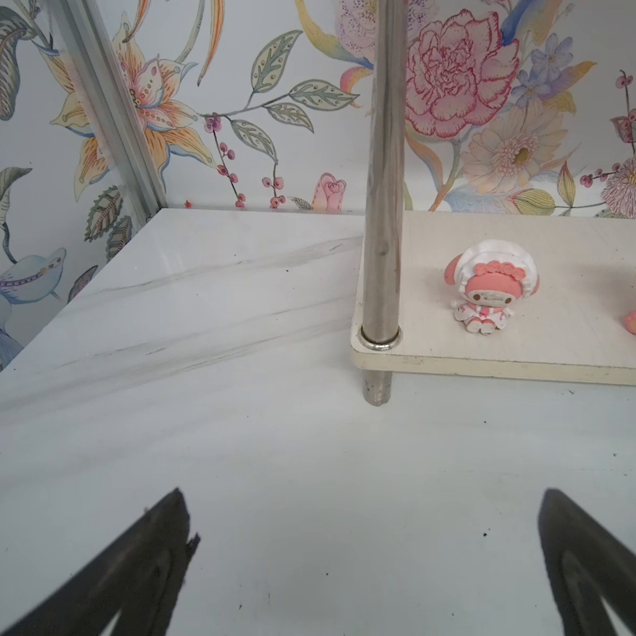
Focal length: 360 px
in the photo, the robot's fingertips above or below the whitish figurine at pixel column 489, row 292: Below.
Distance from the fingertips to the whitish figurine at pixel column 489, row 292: 16.3 cm.
